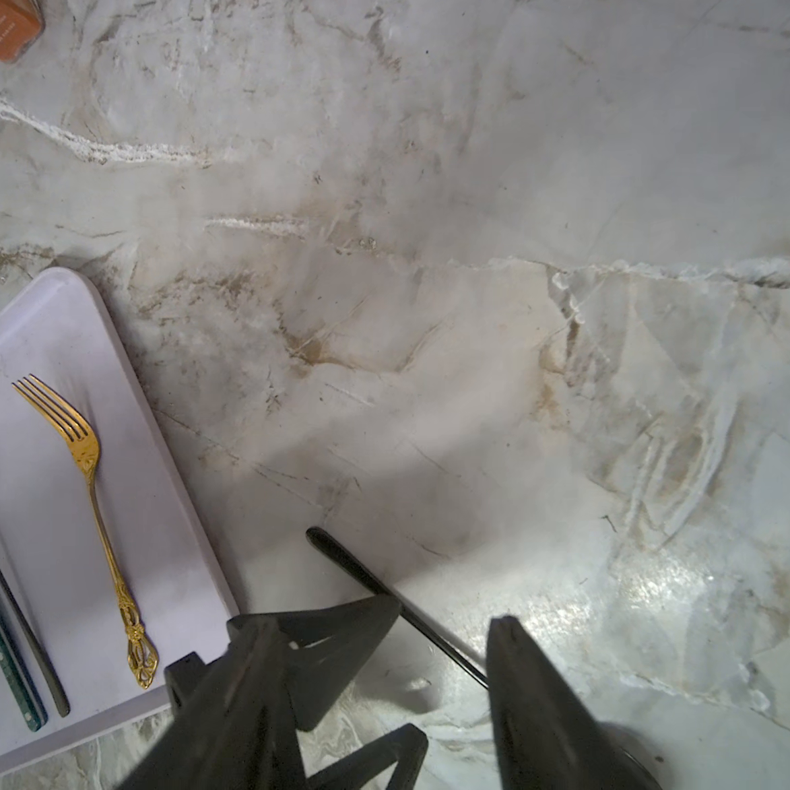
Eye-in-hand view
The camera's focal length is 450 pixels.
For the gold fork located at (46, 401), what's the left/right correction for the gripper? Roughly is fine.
left: 24 centimetres
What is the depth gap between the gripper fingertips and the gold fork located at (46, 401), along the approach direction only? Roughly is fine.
21 centimetres
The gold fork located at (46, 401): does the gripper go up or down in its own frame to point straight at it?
down
